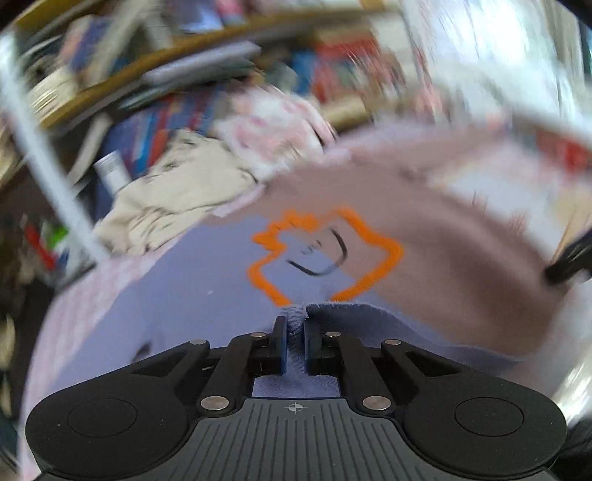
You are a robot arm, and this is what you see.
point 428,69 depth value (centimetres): 56.7
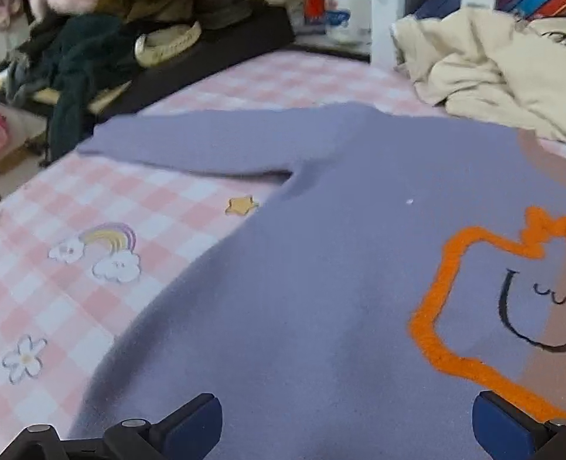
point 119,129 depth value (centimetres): 47.8
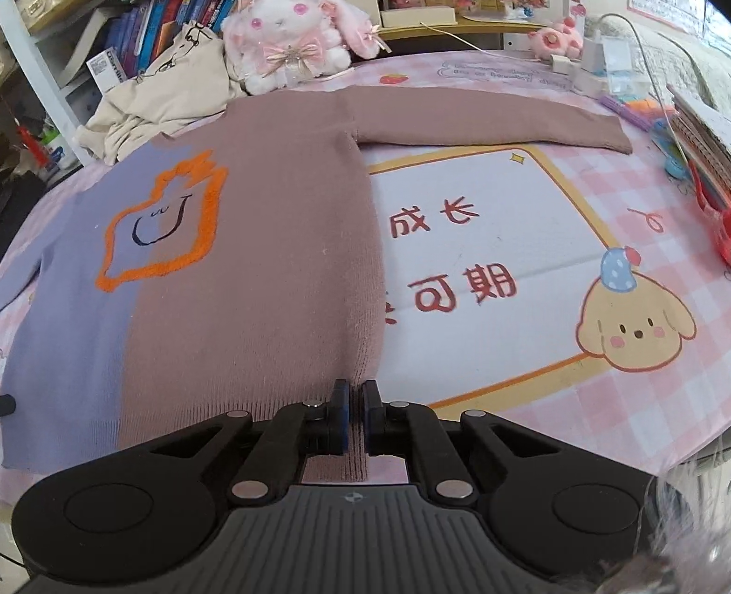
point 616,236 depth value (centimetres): 20.2
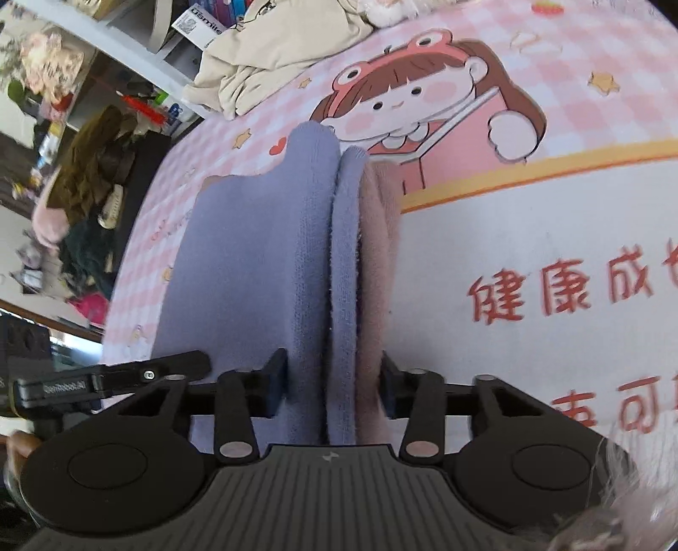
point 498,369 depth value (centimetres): 12.9
